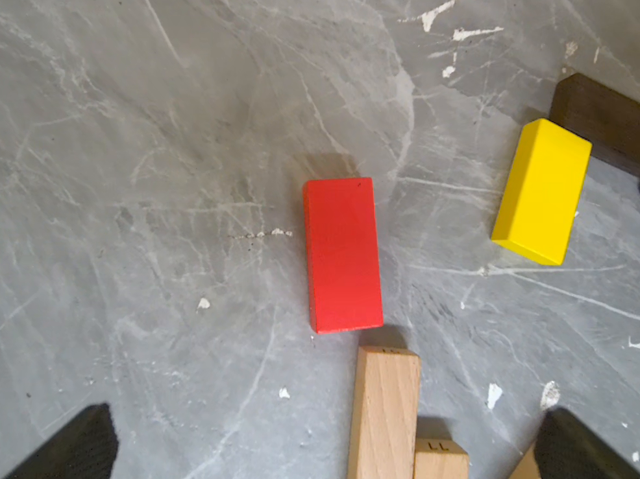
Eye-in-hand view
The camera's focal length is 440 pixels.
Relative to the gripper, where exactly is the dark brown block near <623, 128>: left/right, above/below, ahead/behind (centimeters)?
right: 15.4; up: 1.2; forward: 14.6

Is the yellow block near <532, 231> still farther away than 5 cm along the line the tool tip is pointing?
Yes.

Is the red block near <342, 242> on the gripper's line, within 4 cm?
Yes.

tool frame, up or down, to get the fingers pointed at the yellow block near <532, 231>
down

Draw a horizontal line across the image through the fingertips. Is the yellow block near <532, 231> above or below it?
Above.

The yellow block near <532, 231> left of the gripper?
No.

